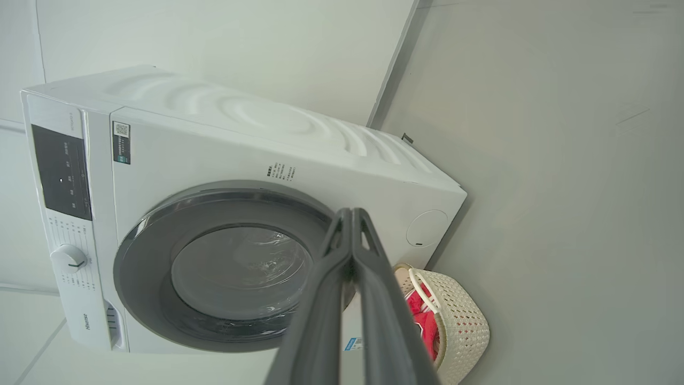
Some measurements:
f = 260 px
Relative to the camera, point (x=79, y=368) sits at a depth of 0.718 metres.
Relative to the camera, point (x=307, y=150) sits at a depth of 0.356 metres.
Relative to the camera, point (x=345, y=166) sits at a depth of 0.365 metres.
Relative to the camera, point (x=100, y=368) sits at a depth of 0.739 metres.
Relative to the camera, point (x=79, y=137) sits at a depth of 0.307 metres.
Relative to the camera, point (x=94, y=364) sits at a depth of 0.739 metres.
